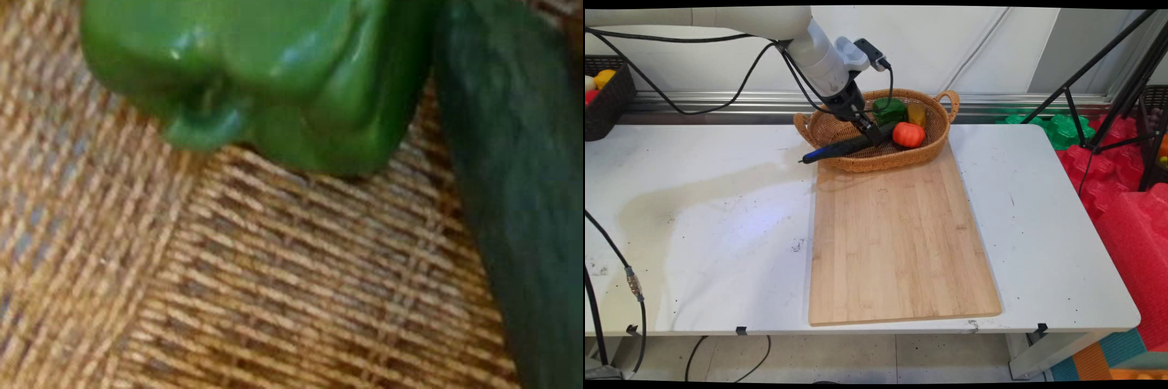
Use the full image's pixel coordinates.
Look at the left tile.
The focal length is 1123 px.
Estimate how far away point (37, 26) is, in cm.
26.8
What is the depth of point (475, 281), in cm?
28.3
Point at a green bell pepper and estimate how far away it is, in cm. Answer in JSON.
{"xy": [272, 14], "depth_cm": 23.4}
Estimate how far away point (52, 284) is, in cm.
27.4
